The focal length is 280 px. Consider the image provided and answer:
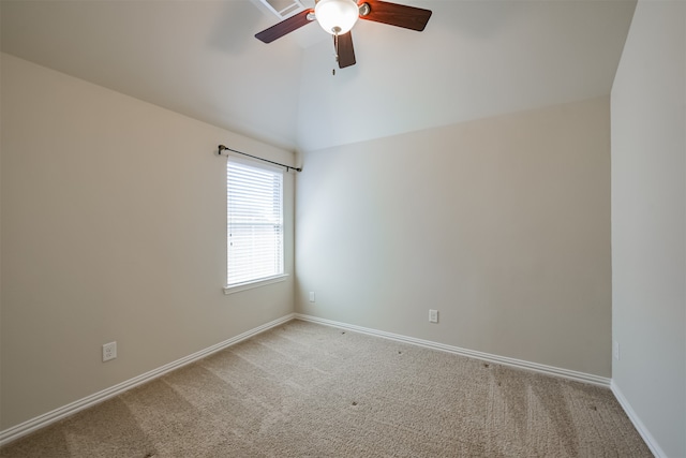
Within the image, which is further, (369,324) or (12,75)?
(369,324)

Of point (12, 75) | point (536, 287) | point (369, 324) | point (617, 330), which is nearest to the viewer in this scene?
point (12, 75)

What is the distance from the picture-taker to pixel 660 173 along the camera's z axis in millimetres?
1448

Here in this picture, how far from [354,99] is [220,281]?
88.0 inches

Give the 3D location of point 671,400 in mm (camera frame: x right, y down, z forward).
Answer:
(1576, 823, 1359)

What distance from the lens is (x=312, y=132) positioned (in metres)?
3.29

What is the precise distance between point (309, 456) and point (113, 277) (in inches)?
71.1

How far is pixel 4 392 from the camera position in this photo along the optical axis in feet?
5.27

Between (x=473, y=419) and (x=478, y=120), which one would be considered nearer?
(x=473, y=419)

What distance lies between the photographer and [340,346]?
2861 millimetres

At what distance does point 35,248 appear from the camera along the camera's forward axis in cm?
172

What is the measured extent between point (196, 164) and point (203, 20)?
1.12 meters

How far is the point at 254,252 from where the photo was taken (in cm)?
322

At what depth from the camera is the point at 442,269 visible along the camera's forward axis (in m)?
2.76

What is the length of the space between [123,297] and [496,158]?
3235 mm

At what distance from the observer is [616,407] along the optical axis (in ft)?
6.18

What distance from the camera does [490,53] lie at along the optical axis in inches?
83.7

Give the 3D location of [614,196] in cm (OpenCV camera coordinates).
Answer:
(195, -23, 204)

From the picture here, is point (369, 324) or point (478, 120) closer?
point (478, 120)

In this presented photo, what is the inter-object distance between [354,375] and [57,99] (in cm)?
282

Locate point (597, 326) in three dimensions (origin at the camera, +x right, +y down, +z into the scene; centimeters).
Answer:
(195, 75, 217)

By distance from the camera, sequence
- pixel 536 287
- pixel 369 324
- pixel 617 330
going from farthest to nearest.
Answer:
1. pixel 369 324
2. pixel 536 287
3. pixel 617 330

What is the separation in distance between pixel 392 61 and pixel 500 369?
2751 millimetres
